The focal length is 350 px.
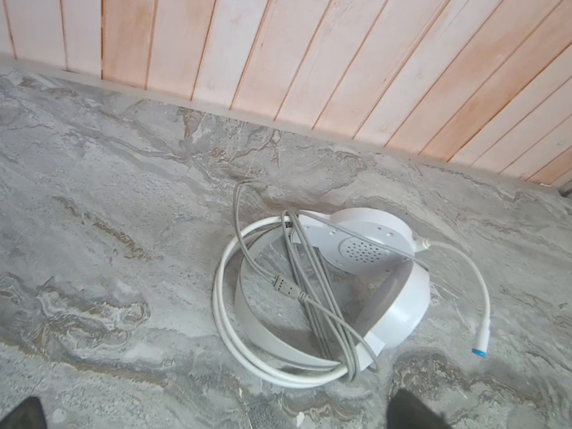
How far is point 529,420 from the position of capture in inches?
18.37

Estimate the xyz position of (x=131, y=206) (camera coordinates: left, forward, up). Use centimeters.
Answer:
(17.9, 37.5, 0.8)

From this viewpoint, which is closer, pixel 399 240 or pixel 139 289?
pixel 139 289

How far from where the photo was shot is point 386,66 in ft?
1.816

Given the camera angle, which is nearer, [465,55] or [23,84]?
[23,84]

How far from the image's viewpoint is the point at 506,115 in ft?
2.178

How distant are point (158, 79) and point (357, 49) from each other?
0.290m

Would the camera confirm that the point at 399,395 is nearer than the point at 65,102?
Yes

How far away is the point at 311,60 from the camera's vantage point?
52.2cm

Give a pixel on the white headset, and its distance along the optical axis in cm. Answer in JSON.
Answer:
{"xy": [375, 269], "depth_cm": 44.1}

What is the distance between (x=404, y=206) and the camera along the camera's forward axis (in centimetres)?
57.6

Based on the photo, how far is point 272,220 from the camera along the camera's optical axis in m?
0.397

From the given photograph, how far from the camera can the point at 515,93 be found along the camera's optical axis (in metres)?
0.632

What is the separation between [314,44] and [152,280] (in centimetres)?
37.0

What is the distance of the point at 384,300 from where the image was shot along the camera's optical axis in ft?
1.206

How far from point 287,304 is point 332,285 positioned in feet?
0.223

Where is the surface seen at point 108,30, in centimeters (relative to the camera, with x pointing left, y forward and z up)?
(23.8, 43.0, 23.1)

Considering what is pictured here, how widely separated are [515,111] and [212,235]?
21.63 inches
